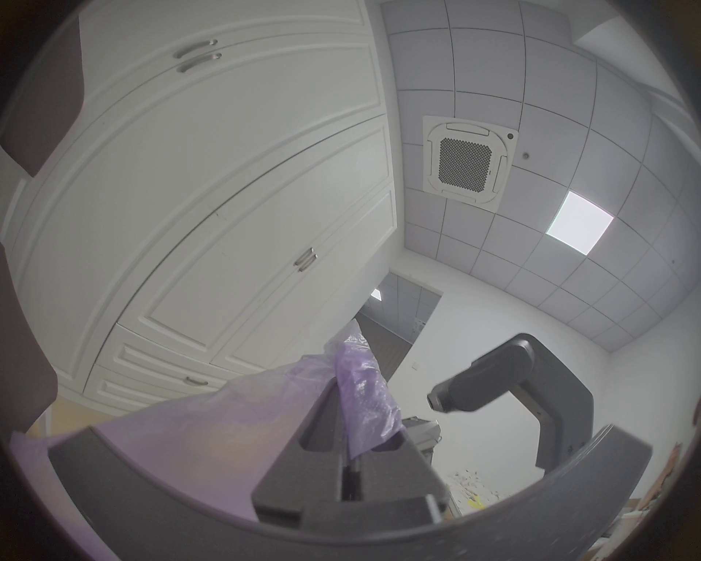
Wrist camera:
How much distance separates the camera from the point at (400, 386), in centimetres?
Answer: approx. 209.3 cm
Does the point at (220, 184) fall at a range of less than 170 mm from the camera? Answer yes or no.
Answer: no
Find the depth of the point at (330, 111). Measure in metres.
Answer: approx. 0.549 m
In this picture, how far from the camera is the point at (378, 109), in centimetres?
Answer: approx. 69.5 cm
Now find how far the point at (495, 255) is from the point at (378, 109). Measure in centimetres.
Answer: approx. 221.1 cm
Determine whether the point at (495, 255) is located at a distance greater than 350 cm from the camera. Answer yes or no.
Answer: no
